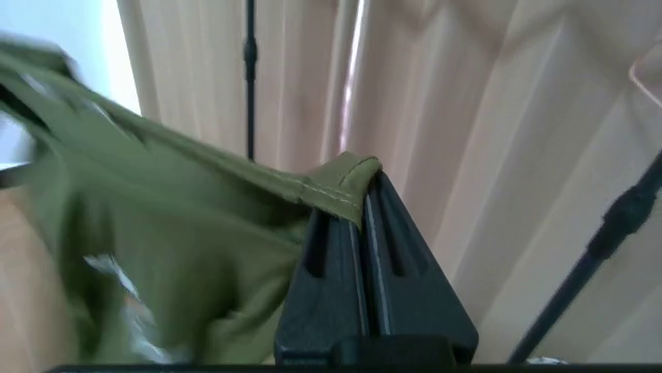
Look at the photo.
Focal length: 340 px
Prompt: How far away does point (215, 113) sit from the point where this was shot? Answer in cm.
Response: 108.5

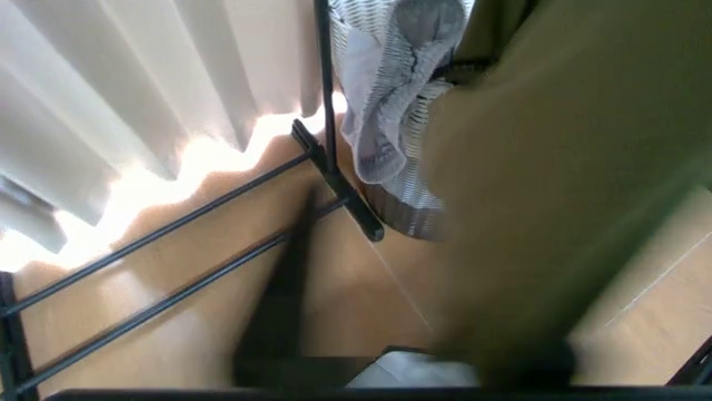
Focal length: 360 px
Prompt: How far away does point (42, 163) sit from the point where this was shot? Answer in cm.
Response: 64.4

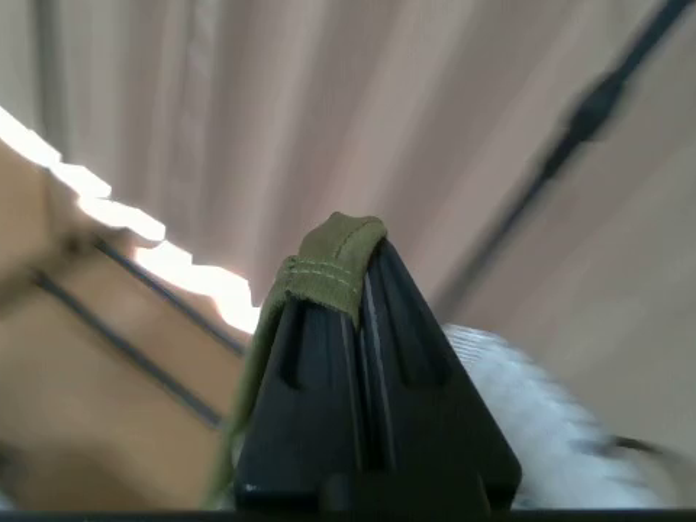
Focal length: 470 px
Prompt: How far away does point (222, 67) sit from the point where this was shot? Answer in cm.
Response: 70.5

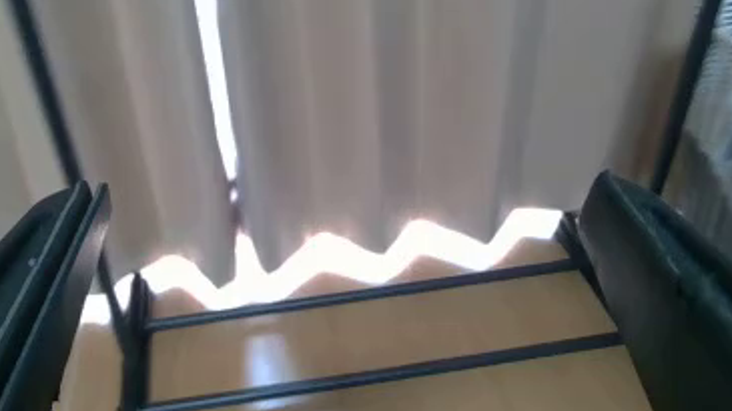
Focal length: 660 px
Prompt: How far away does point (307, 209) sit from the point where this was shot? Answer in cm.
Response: 105.9

